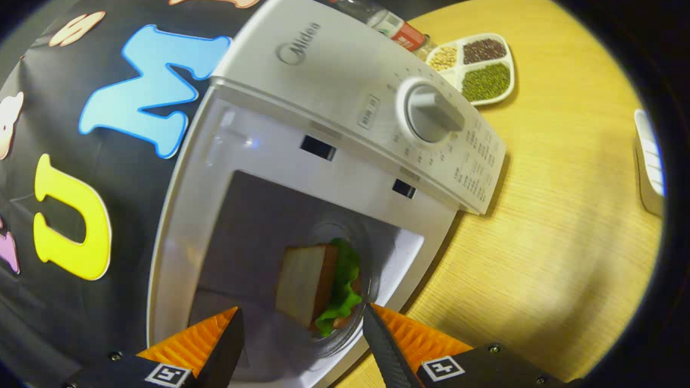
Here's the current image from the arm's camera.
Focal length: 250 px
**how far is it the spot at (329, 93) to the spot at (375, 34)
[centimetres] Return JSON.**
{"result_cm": 5.6}

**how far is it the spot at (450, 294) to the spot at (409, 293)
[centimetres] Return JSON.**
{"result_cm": 4.6}

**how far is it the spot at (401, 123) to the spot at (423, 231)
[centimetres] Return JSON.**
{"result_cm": 11.6}

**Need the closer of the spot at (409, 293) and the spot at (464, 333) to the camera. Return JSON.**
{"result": "spot at (464, 333)"}

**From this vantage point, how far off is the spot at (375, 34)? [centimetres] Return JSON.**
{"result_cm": 10.5}

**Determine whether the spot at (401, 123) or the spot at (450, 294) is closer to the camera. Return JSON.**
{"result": "spot at (401, 123)"}

